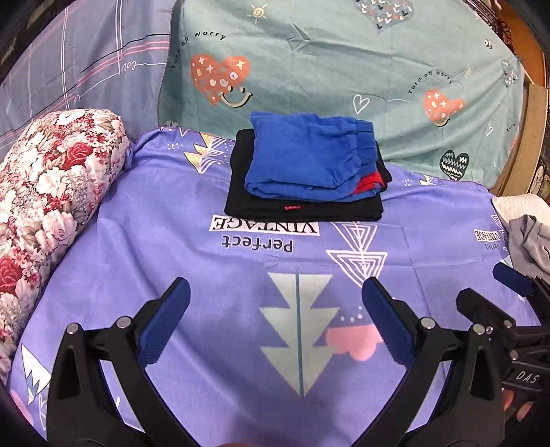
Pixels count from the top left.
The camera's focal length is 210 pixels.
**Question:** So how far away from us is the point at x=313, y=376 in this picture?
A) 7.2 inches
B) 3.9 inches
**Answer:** A)

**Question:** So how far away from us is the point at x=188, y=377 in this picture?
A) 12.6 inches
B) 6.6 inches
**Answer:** B)

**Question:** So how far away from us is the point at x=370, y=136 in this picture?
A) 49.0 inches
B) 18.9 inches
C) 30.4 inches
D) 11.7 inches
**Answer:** D)

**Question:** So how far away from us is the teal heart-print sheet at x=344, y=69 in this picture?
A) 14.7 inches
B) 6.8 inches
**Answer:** A)

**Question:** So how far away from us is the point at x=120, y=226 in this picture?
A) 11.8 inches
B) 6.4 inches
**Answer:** A)

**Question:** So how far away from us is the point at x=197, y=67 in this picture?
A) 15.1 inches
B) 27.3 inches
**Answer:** A)

